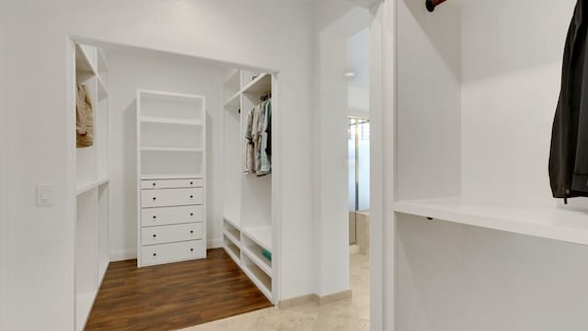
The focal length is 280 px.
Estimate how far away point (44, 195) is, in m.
1.599
